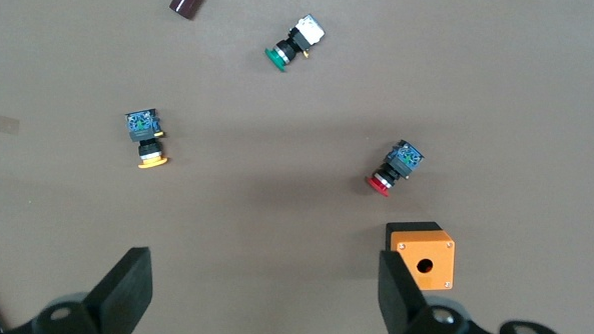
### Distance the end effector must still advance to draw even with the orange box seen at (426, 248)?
330 millimeters along the approach axis.

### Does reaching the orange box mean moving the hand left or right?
I'd say right.

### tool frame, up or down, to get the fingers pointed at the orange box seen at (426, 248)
Move down.

